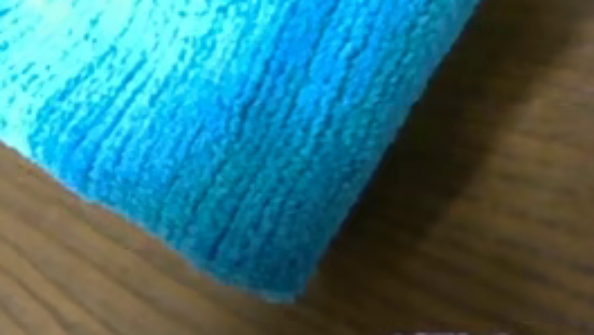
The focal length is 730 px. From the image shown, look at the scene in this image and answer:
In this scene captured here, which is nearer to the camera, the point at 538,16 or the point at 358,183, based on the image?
the point at 358,183

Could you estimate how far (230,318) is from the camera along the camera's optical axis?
0.186m

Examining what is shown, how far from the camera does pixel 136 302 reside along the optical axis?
202mm

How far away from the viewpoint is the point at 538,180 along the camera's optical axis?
0.168m

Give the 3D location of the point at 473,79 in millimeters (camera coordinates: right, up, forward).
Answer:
(41, 21, 187)

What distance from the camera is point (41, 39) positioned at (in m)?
0.199

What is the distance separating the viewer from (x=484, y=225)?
168 mm

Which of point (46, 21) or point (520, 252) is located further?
point (46, 21)

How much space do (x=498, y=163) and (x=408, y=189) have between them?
0.80 inches

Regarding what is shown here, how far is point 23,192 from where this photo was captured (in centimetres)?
24.9

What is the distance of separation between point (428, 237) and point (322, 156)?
0.038 meters

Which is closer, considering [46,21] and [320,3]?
[320,3]

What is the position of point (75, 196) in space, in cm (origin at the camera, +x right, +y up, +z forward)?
(-7.4, -1.0, 23.5)

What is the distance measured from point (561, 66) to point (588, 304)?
2.21 inches

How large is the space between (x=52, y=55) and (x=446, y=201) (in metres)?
0.107

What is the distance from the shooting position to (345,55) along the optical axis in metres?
0.148

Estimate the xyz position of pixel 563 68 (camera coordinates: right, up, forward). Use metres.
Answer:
(0.058, 0.022, 0.178)

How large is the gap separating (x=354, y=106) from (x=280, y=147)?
0.054ft

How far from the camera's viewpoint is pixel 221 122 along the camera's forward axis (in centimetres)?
15.2

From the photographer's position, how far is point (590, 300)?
0.152m
